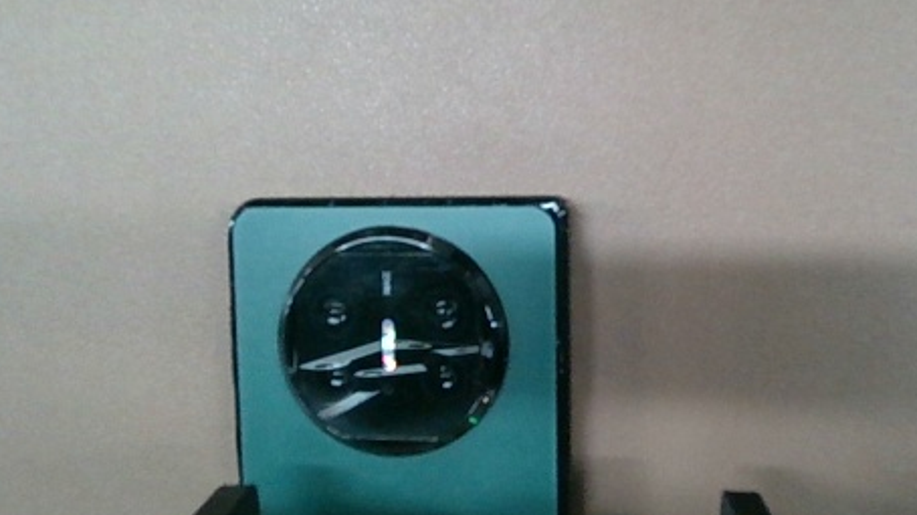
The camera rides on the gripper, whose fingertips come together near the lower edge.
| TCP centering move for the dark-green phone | 0.02 meters to the left / 0.01 meters up |
